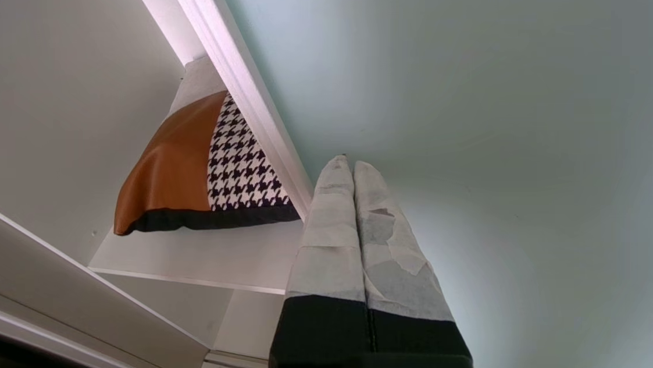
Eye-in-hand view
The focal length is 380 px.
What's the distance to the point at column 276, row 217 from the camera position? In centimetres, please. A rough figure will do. 52 cm.
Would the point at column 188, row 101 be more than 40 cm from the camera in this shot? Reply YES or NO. YES.
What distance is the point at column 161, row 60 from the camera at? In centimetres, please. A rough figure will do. 80 cm.
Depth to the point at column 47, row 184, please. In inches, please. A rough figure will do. 23 in.
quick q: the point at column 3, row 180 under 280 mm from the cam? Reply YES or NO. NO.
